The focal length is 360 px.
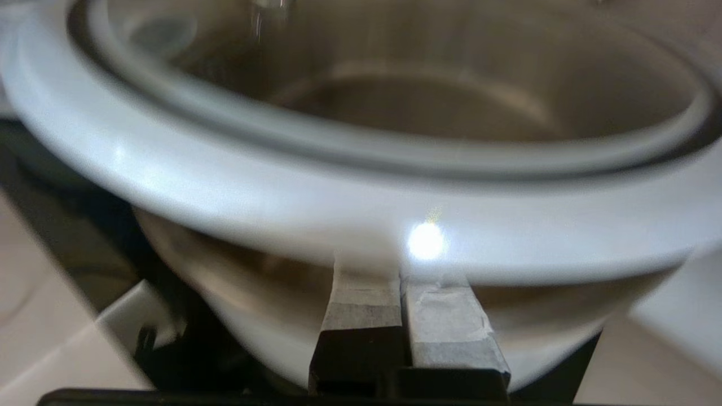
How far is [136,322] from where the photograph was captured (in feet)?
0.784

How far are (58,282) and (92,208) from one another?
0.242ft

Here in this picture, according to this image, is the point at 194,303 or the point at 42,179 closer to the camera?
the point at 194,303

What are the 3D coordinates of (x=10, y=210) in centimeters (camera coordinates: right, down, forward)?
(-30.4, 0.4, 30.9)

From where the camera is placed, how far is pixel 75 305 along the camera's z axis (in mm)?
248

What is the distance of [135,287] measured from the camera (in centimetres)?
25.7

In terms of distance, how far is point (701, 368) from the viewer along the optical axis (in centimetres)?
22.1

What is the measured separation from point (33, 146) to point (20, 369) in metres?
0.255

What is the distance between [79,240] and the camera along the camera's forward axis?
286mm

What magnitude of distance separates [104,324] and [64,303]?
3.9 centimetres

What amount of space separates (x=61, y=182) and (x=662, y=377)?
0.493 m

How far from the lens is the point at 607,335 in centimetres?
23.9

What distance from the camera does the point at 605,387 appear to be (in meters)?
0.215

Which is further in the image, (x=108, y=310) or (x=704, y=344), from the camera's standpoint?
(x=108, y=310)

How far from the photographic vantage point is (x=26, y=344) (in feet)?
0.753

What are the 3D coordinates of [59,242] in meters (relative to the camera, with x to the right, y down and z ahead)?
(-0.242, 0.029, 0.286)

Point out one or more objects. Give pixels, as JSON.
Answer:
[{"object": "pot", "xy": [248, 321]}]

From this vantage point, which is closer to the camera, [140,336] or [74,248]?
[140,336]
